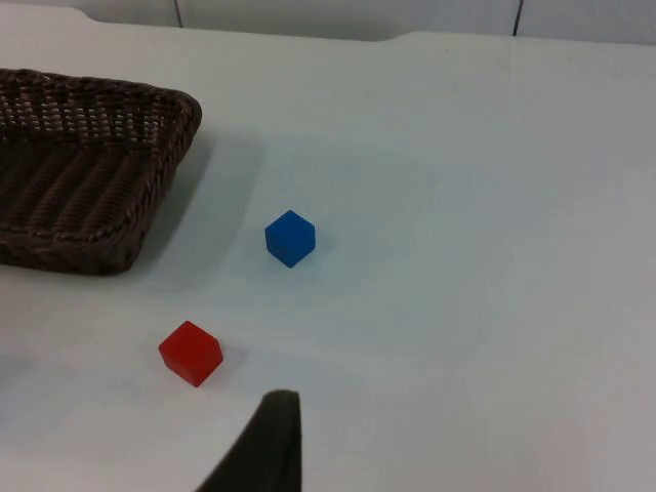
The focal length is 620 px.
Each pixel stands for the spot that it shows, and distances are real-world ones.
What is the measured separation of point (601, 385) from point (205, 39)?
1.855 feet

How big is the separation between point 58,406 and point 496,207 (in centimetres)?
38.1

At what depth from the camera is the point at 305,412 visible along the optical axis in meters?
0.425

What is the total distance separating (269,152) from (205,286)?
6.67 inches

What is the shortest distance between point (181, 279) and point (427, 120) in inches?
11.72

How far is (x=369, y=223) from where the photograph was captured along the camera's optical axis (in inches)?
21.21

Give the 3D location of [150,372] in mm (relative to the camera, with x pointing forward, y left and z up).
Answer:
(448, 126, -78)

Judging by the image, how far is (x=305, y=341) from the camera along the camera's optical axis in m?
0.462

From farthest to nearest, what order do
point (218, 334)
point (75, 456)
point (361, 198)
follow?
point (361, 198)
point (218, 334)
point (75, 456)

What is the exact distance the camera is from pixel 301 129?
62.5cm

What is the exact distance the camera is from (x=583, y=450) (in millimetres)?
404

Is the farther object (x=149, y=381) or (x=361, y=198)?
(x=361, y=198)

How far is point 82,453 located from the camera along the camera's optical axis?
410mm

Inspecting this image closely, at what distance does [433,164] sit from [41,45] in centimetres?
48.1

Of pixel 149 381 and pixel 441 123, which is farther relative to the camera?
pixel 441 123

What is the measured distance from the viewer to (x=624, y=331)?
46.2 centimetres

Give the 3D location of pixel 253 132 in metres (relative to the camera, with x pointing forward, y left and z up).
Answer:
(0.622, 0.073, 0.131)

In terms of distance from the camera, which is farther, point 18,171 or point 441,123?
point 441,123

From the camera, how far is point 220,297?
1.607ft

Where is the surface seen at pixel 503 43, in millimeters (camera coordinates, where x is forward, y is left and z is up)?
(719, -202, 252)

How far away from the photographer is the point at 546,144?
60.2 centimetres

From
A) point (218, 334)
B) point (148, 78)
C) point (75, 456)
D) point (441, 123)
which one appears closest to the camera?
point (75, 456)

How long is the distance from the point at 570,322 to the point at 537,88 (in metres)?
0.301
